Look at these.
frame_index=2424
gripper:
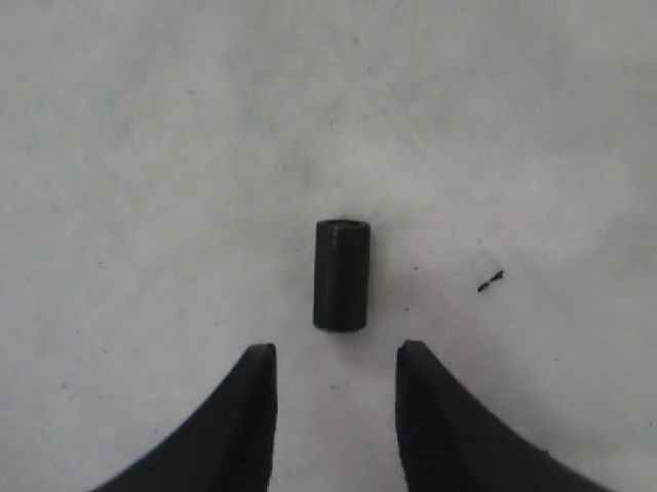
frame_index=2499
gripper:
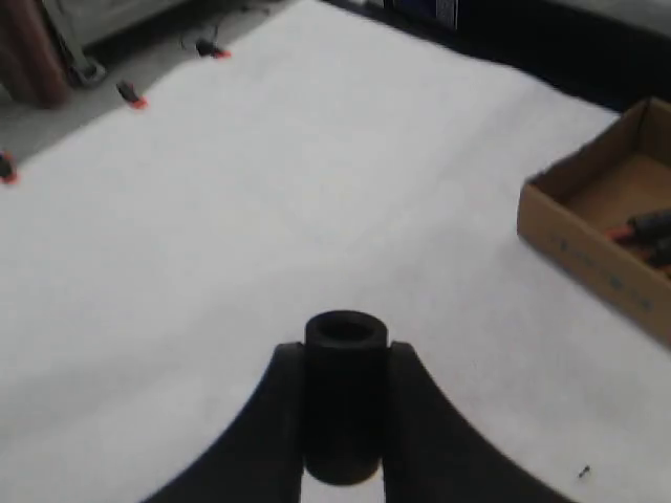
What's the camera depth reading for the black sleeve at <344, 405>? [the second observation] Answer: The black sleeve at <344, 405> sits about 10 cm away.
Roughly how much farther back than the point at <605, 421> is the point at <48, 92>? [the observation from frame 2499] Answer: Something like 189 cm.
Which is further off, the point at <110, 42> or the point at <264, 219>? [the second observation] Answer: Probably the point at <110, 42>.
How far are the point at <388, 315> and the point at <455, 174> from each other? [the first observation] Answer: 5 cm
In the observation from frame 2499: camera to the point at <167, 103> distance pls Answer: The point at <167, 103> sits about 63 cm away.
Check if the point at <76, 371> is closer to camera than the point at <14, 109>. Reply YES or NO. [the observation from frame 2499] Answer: YES
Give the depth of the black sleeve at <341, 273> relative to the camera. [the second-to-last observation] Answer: Somewhere near 16 cm.
